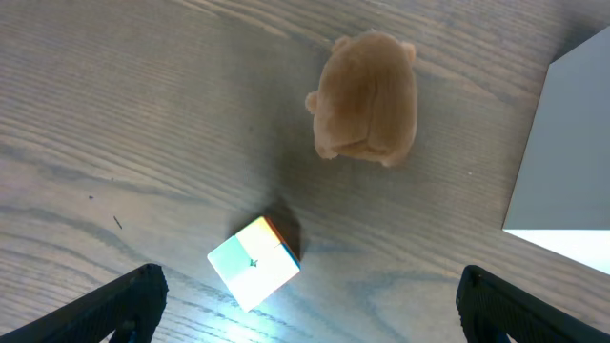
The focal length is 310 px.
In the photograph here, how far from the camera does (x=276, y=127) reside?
29.7 centimetres

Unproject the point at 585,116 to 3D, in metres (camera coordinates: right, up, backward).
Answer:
(0.212, 0.042, -0.233)

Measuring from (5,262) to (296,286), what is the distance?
0.25 m

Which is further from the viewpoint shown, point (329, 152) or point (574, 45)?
point (574, 45)

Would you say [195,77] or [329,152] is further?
[195,77]

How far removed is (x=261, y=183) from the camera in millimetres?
286

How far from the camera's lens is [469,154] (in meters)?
0.30

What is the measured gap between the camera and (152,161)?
28.7 centimetres

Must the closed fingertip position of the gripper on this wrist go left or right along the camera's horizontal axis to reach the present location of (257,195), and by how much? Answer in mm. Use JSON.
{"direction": "left", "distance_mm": 45}

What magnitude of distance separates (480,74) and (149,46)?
0.34 metres

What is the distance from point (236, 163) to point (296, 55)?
4.90 inches

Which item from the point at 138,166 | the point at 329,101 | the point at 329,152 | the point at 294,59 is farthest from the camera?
the point at 294,59

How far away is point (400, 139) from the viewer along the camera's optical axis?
0.24 meters

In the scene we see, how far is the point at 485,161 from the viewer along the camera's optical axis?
0.30 m

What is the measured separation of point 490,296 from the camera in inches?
2.99

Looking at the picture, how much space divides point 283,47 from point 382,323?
27.7 centimetres

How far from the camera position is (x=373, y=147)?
23.8cm

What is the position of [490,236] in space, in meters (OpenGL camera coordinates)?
(0.168, -0.060, -0.284)

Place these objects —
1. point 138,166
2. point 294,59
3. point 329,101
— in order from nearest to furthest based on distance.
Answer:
point 329,101, point 138,166, point 294,59

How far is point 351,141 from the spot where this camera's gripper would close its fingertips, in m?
0.15

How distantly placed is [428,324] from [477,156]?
0.16 metres

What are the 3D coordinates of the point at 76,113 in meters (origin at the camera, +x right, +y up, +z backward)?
(-0.221, 0.056, -0.293)

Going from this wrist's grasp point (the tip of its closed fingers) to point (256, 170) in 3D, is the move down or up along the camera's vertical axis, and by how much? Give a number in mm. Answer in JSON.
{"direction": "up", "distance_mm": 36}

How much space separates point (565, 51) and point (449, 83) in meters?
0.13

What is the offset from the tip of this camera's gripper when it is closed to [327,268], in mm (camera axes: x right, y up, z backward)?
(18, -51, -179)

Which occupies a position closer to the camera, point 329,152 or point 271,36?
point 329,152

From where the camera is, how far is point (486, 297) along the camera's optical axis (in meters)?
0.08
